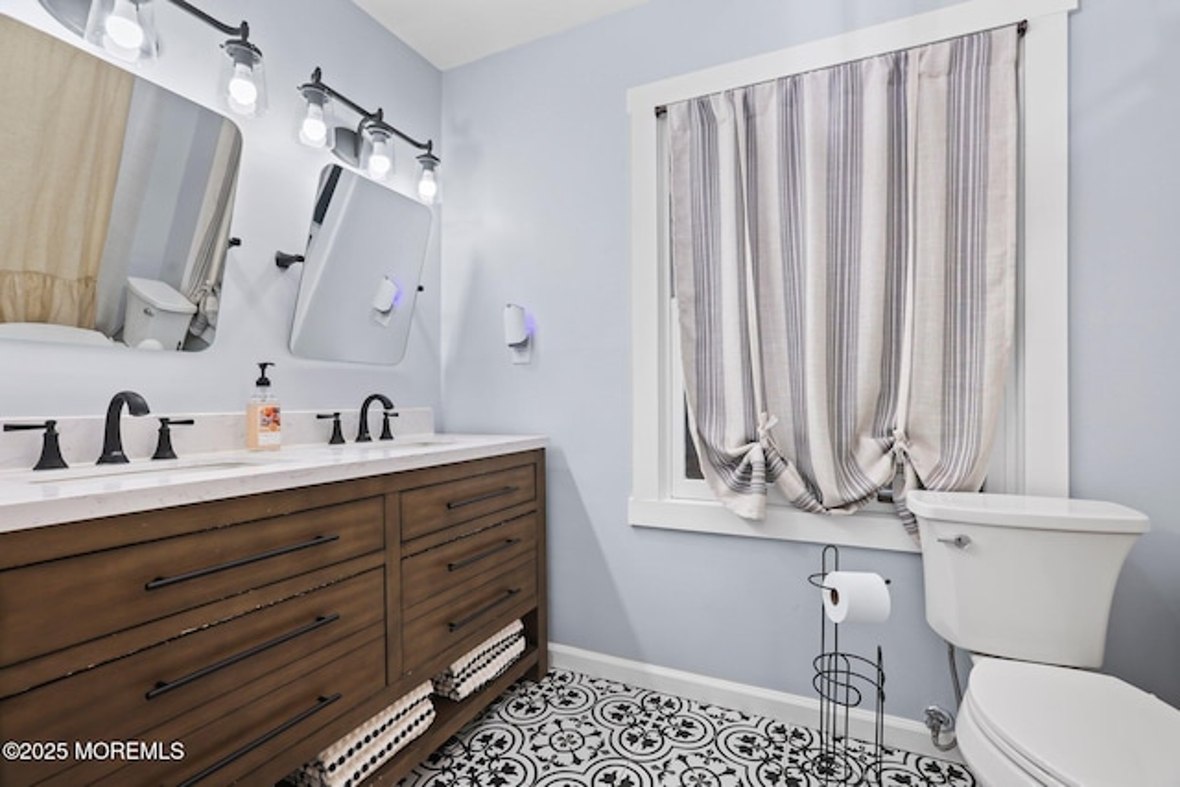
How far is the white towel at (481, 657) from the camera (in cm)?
184.3
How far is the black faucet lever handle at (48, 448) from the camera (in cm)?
124.3
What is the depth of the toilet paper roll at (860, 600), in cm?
133.9
